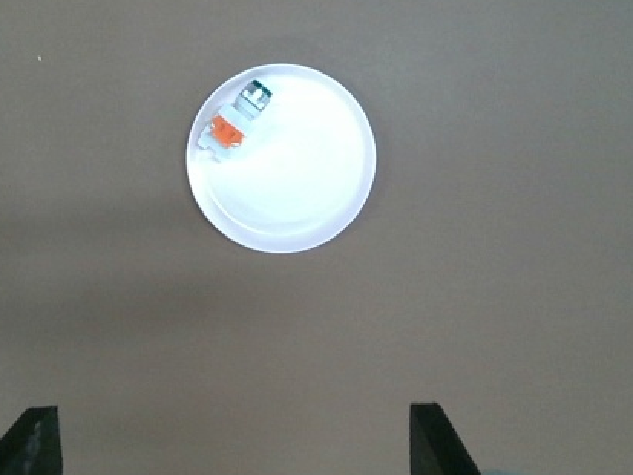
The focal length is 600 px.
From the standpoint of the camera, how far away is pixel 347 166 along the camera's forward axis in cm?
59.3

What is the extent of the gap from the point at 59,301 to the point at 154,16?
303 millimetres

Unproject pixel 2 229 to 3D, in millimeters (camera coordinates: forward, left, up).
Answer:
(577, 317, 8)

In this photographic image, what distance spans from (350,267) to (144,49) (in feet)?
0.979

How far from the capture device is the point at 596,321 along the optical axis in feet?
2.123

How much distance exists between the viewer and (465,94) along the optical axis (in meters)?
0.592

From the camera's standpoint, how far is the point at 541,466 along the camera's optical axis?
0.672 m

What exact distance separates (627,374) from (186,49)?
22.49 inches

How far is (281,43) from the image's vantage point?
56.9cm

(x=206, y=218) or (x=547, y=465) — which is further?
(x=547, y=465)

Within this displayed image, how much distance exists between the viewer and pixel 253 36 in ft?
1.854

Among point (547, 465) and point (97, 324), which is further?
point (547, 465)

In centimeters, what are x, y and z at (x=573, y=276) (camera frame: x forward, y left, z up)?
(63.6, -26.6, -3.9)

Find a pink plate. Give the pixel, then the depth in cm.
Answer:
[316, 199], 59.5 cm

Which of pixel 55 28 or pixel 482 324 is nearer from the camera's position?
pixel 55 28

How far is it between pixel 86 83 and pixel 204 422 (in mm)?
369

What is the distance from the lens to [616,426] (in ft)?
2.200

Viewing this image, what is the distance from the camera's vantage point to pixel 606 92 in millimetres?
604
